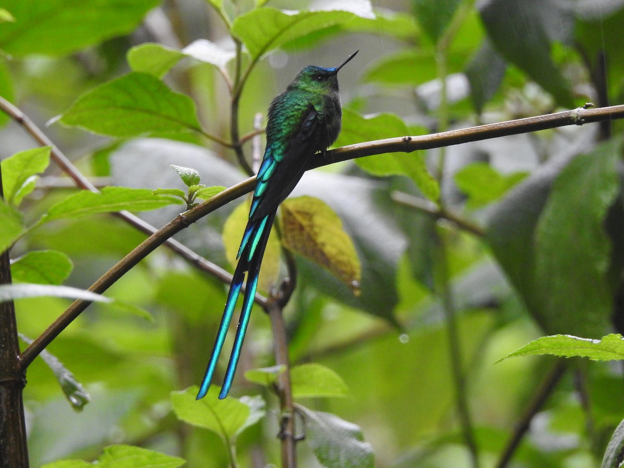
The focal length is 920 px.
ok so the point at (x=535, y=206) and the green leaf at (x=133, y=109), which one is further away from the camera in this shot The point at (x=535, y=206)
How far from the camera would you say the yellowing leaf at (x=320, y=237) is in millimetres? 488 millimeters
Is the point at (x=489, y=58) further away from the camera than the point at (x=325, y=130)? Yes
